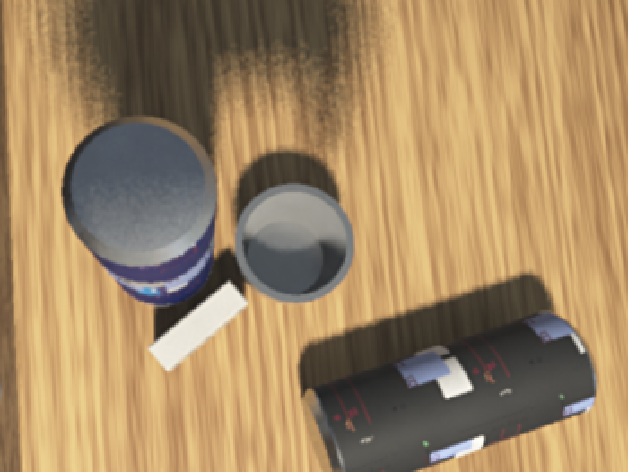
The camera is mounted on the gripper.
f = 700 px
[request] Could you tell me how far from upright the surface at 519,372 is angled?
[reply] about 79°
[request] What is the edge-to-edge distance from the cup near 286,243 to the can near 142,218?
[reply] about 1.0cm
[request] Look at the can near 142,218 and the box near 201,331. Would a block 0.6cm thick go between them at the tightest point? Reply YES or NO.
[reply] YES
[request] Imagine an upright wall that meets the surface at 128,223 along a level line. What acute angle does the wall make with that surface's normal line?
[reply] about 0°
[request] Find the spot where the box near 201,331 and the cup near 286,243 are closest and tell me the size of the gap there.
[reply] about 0.6cm
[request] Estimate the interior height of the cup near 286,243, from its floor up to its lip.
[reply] about 4.1cm
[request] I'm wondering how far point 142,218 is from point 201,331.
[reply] about 10.6cm
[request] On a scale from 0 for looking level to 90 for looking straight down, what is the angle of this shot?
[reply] about 75°
